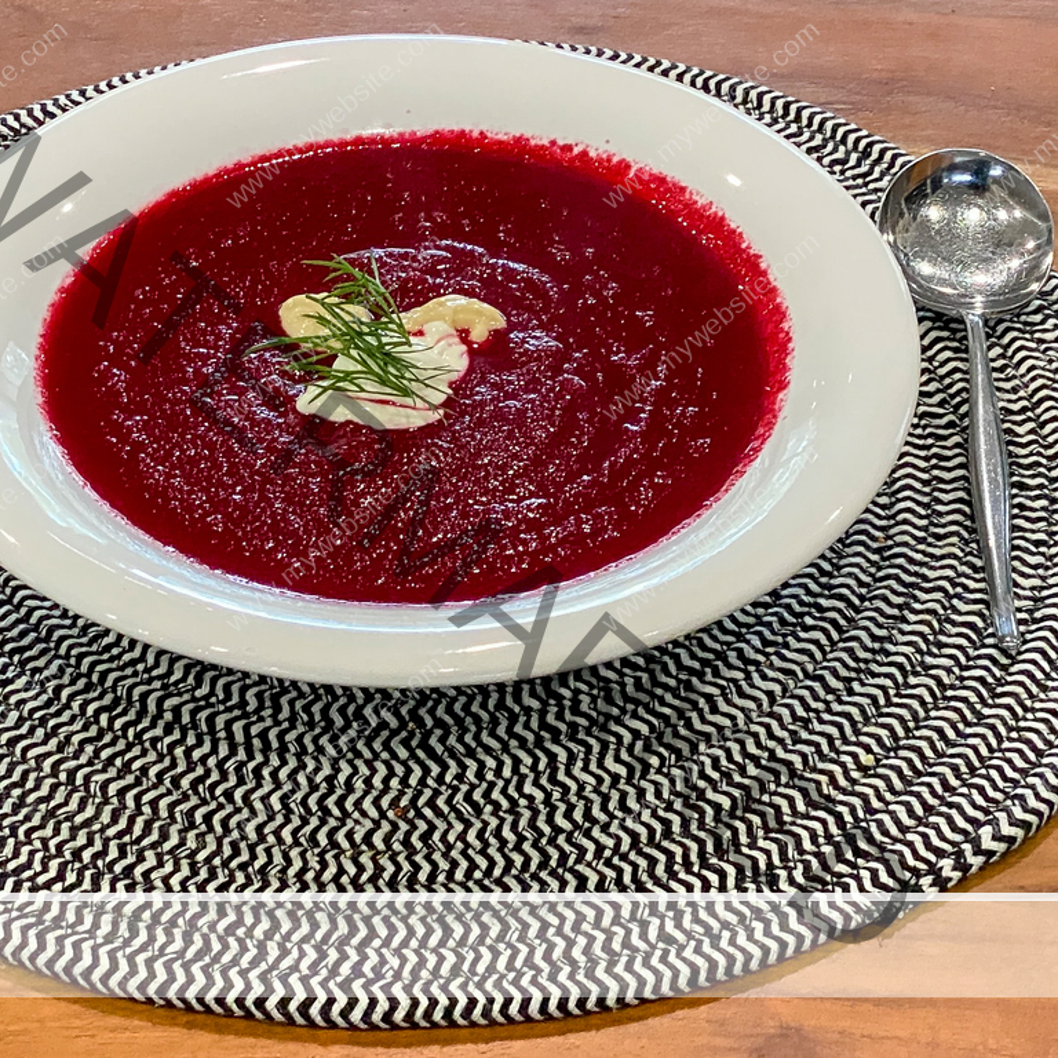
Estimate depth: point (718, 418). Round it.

approximately 59 cm

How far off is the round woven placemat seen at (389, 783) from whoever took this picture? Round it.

approximately 55 cm

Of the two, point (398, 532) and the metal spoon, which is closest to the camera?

point (398, 532)

